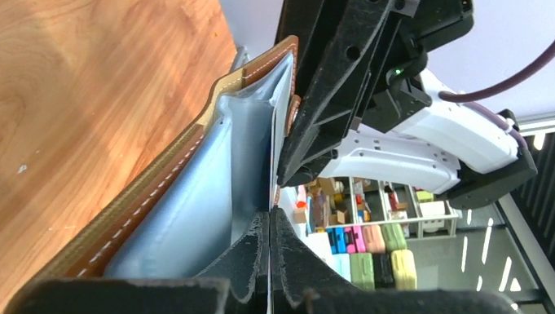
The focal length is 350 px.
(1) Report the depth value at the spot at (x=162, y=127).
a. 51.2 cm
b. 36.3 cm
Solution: b.
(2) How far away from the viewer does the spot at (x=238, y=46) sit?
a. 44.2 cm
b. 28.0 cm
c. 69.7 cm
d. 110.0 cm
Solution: c.
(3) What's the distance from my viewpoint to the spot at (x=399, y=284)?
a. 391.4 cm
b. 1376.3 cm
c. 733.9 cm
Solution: a.
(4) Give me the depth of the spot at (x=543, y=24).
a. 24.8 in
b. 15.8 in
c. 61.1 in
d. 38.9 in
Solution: a.
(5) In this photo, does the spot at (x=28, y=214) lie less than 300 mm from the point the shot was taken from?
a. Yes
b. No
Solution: a.
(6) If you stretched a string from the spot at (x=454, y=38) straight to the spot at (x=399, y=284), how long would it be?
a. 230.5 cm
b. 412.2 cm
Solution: b.
